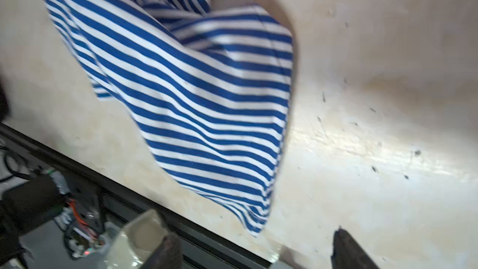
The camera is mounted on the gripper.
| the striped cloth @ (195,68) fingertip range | 9.5cm |
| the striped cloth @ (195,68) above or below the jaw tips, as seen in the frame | above |
